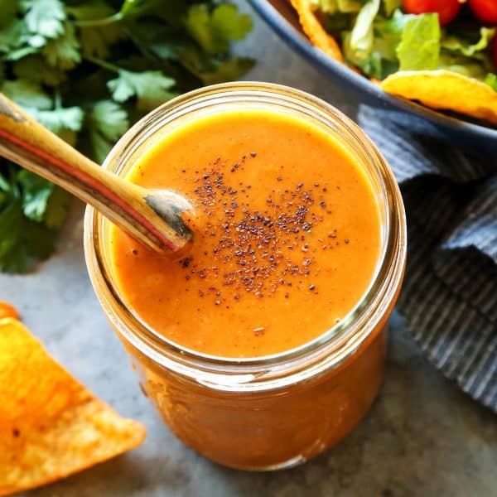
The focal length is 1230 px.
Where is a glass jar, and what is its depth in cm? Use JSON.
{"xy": [267, 384], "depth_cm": 30.4}
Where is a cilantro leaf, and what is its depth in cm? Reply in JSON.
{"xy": [215, 26], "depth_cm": 40.9}
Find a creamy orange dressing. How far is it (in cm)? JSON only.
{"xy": [253, 235], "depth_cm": 31.4}
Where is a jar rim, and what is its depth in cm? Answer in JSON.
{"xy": [290, 358], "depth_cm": 29.6}
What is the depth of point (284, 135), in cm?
32.8
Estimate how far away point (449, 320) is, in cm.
38.1
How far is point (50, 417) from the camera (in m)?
0.38
